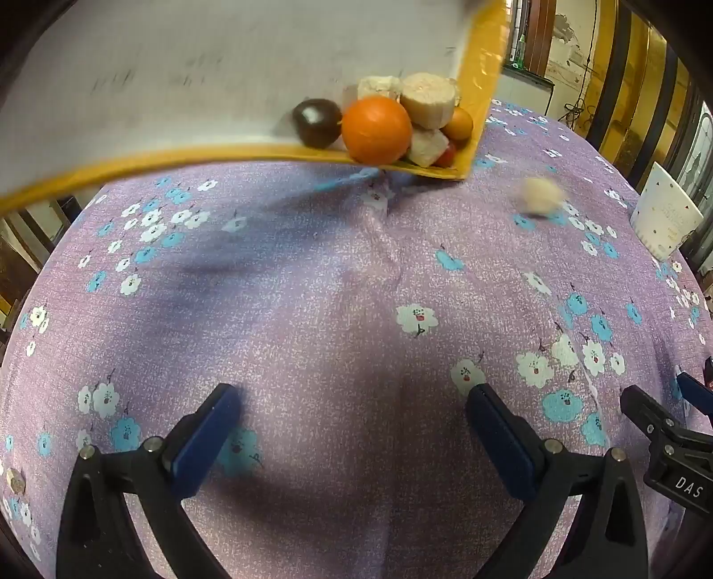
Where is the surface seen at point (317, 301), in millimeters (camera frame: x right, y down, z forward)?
(-18, -3, 137)

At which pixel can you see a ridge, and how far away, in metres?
(387, 236), 0.162 metres

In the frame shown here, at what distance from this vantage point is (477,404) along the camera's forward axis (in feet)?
0.317

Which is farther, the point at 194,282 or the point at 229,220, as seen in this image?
the point at 229,220

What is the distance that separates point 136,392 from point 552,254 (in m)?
0.281

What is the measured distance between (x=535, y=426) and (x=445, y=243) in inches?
4.60

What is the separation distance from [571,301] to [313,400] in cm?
16.9

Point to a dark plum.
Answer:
[316,121]

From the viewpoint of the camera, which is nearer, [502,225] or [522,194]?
[502,225]

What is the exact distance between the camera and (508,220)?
177 millimetres

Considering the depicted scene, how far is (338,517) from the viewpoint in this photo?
0.272 ft

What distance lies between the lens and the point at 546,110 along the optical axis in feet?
2.726

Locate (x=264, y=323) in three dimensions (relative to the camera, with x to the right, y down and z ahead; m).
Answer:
(-0.043, 0.008, 0.131)

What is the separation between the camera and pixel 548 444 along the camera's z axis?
0.061 metres

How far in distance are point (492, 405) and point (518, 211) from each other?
174 mm

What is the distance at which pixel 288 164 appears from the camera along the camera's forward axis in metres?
0.217

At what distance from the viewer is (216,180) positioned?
21.3cm

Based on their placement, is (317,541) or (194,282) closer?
(317,541)

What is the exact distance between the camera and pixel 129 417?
0.325ft
